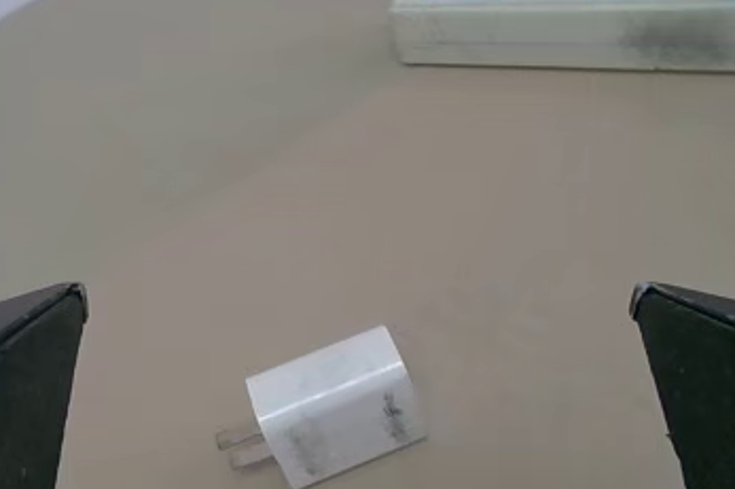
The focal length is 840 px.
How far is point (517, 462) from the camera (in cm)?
23.7
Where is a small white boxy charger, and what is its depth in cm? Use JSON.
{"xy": [335, 407], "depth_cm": 23.3}
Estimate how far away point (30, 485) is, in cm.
8.2
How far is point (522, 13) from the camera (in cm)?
36.8
